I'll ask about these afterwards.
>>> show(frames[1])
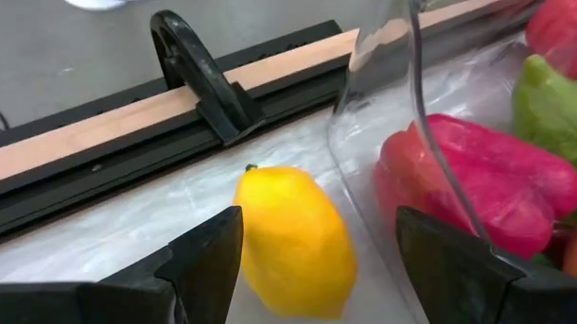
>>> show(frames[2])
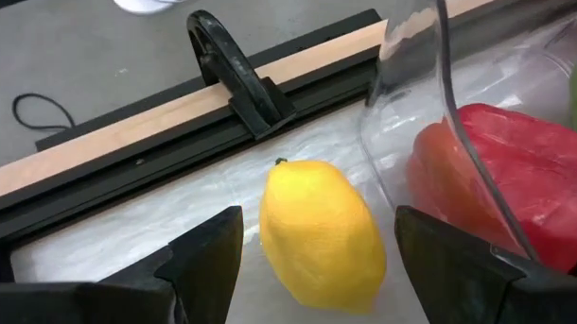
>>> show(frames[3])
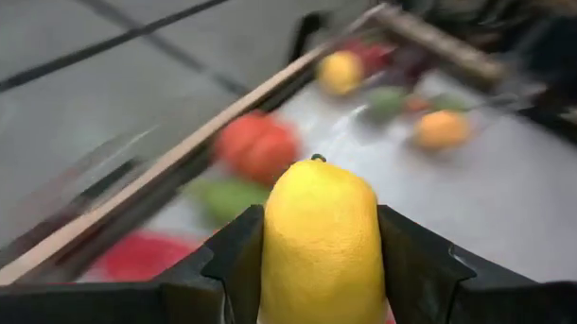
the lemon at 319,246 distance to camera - 82 millimetres
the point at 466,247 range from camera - 345 millimetres
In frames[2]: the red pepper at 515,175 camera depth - 108 millimetres
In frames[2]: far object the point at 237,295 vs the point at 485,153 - the point at 237,295
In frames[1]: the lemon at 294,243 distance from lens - 112 millimetres
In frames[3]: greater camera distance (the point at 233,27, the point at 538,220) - the point at 233,27
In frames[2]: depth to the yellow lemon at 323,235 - 108 millimetres
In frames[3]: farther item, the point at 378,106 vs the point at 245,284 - the point at 378,106
